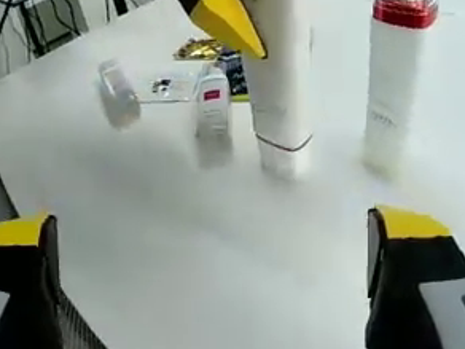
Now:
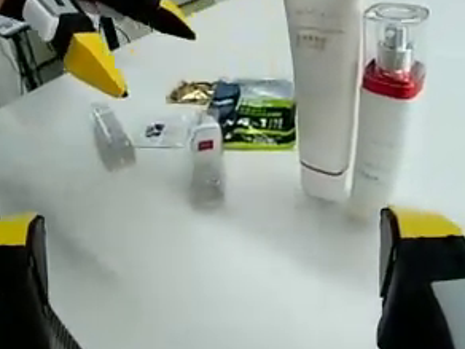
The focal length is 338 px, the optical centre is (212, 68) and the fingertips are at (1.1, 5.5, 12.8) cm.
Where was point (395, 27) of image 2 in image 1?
out of view
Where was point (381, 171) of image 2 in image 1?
[394, 113]
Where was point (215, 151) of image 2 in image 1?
[222, 101]
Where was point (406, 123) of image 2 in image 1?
[419, 59]
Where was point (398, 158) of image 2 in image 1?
[410, 102]
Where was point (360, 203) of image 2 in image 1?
[372, 148]
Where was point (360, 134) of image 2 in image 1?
[372, 71]
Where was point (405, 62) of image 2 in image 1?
out of view
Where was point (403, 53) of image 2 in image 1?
out of view
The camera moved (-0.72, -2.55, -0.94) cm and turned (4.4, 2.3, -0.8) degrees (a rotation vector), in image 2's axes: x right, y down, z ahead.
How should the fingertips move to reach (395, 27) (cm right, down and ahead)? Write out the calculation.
Same point in image 1: out of view, so can't triangulate
Depth ≈ 17.4 cm
Right of the camera ≈ 10.6 cm
Down from the camera ≈ -2.4 cm
Offset = (right, down, depth) - fingertips = (10.6, -2.4, 17.4) - (1.1, 5.5, 12.8) = (9.5, -7.9, 4.6) cm
Between the fingers? no
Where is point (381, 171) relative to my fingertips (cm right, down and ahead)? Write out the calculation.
Same point in image 1: (394, 113)
Lens distortion: too large to triangulate
Depth ≈ 20.5 cm
Right of the camera ≈ 11.7 cm
Down from the camera ≈ 7.1 cm
Offset = (right, down, depth) - fingertips = (11.7, 7.1, 20.5) - (1.1, 5.5, 12.8) = (10.6, 1.6, 7.7) cm
Between the fingers? no
